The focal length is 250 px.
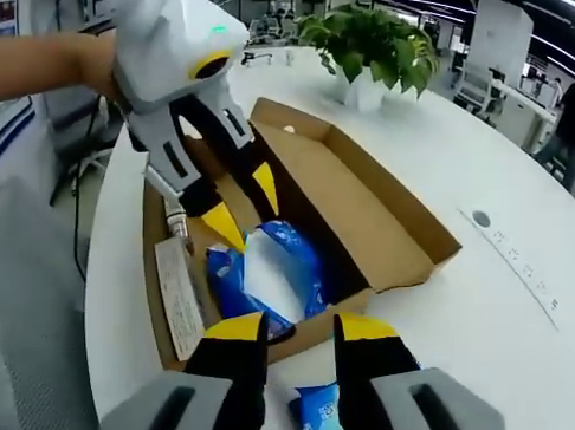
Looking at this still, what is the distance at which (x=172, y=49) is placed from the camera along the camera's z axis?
9.5 centimetres

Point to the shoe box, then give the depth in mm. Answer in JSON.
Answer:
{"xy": [394, 246], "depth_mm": 244}

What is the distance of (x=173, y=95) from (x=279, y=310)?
0.575 feet

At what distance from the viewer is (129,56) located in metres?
0.100

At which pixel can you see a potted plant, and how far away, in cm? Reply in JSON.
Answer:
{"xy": [370, 45], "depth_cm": 45.1}

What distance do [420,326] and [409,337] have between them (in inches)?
0.73

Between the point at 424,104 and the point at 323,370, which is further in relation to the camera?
the point at 424,104

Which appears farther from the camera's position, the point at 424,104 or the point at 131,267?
the point at 424,104

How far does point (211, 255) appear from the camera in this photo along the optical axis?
247mm

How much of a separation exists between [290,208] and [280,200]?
2.4 centimetres

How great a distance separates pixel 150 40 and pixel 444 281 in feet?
1.184

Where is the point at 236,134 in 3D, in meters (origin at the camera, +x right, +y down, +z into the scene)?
(-0.042, -0.065, 0.189)

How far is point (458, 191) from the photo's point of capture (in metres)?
0.382

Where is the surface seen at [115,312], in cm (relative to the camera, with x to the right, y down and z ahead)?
(-20.1, 11.5, 22.3)

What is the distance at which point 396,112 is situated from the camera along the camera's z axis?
62.2 centimetres

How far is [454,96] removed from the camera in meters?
2.479

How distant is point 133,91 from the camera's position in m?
0.112

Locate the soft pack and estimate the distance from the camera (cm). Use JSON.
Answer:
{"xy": [264, 275], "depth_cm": 21.0}

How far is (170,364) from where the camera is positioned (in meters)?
0.123

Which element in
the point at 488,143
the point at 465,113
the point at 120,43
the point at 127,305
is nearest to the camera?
the point at 120,43
